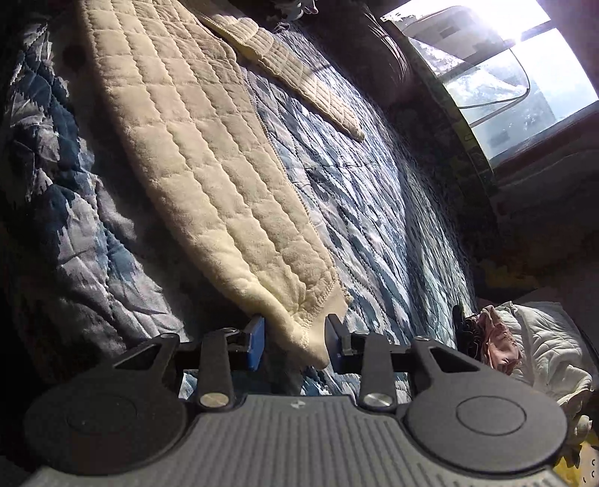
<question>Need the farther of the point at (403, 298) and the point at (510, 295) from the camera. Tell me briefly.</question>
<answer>The point at (510, 295), by depth.</answer>
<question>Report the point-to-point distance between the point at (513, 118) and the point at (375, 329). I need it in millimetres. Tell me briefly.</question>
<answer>Somewhere around 1849 mm.</answer>
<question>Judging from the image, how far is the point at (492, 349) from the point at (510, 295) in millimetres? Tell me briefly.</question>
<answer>It's about 925 mm.</answer>
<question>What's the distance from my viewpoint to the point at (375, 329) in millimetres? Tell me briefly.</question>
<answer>Around 272 mm.</answer>
